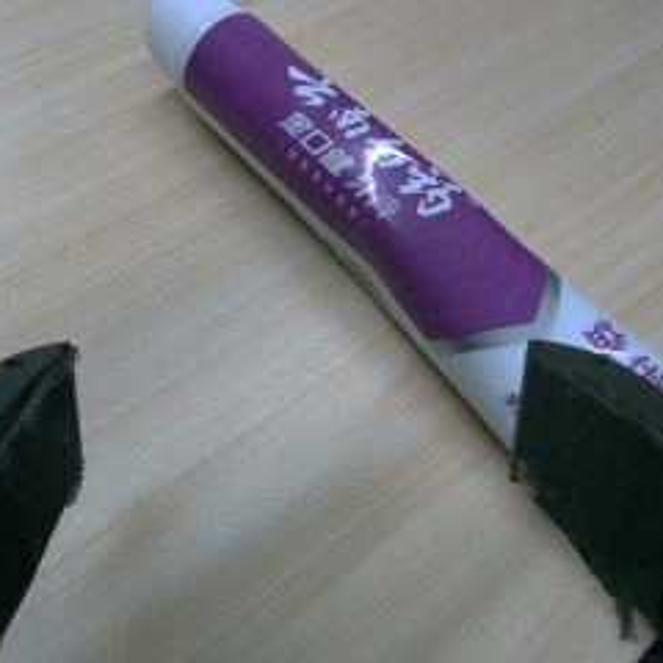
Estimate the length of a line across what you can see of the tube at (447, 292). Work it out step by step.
Physical span ≈ 3.3 cm
Edges: (409, 339), (502, 226)
Apparent span = sqrt((502 - 409)^2 + (339 - 226)^2) = 146 px
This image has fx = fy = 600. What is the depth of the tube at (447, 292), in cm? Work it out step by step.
Distance from the camera = focal length * physical span / apparent span = 600 * 3.3 / 146 = 13.6 cm
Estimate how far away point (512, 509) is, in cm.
12.8
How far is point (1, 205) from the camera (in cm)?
16.5
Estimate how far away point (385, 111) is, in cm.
19.1
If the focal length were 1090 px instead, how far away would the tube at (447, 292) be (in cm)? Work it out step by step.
Distance from the camera = focal length * physical span / apparent span = 1090 * 3.3 / 146 = 24.6 cm
